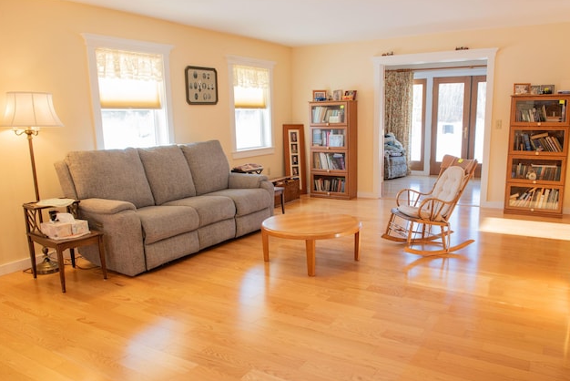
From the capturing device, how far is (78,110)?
4.35 meters

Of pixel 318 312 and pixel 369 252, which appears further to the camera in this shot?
pixel 369 252

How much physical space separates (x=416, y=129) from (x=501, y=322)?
7.36m

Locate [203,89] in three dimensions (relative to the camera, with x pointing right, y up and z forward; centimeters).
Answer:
(-108, 133, 574)

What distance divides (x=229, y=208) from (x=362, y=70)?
3580 millimetres

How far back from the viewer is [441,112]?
9.36 meters

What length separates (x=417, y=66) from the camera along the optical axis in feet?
30.0

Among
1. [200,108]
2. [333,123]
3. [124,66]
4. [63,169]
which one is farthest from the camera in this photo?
[333,123]

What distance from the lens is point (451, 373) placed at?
2.32 meters

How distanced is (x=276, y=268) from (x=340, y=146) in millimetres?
3503

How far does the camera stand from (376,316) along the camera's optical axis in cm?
298

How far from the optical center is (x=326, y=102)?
22.9ft

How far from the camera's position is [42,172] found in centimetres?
412

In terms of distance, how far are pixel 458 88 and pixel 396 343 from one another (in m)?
7.74

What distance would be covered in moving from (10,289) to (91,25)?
104 inches

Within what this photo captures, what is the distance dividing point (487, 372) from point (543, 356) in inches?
16.0

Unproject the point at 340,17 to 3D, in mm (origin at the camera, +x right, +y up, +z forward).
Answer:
(673, 2073, 5196)

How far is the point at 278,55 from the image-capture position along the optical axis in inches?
282

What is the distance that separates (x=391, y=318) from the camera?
9.68ft

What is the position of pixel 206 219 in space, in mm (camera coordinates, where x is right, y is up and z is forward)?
(-795, -290, 4373)

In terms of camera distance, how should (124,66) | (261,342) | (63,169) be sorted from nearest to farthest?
(261,342), (63,169), (124,66)

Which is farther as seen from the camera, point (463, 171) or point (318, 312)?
point (463, 171)

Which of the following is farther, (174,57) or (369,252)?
(174,57)
